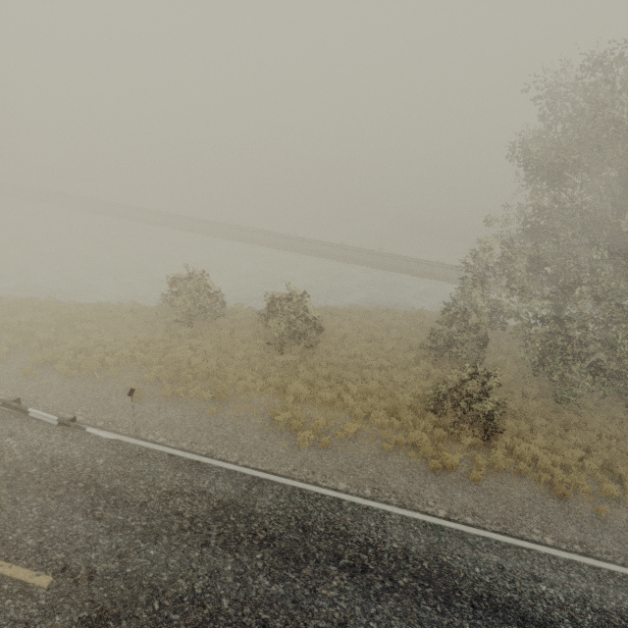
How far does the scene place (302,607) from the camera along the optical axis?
6.55 meters

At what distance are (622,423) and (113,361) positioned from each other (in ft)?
75.9

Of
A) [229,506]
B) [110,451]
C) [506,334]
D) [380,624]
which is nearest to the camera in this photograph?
[380,624]

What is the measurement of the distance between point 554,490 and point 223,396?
1185cm

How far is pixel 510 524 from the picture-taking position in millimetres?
9180

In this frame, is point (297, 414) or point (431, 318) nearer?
point (297, 414)

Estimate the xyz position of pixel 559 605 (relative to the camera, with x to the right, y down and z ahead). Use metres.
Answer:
(5.69, 6.76, 7.27)

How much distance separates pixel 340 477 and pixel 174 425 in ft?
19.1

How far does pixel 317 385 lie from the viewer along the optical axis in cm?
1372

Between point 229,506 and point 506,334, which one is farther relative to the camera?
point 506,334

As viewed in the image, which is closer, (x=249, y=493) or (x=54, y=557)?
(x=54, y=557)

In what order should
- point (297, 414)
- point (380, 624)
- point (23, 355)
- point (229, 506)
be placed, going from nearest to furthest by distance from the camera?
point (380, 624), point (229, 506), point (297, 414), point (23, 355)

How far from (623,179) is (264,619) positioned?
812 inches

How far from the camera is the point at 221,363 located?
14273 mm

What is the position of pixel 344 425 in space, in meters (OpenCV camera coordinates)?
(1.13, 4.08, 11.52)

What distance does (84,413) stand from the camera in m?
10.7

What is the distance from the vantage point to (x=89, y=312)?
55.4 feet

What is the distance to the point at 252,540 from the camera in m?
7.60

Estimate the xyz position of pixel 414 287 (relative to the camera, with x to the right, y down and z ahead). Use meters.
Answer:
(9.72, -2.61, 30.36)
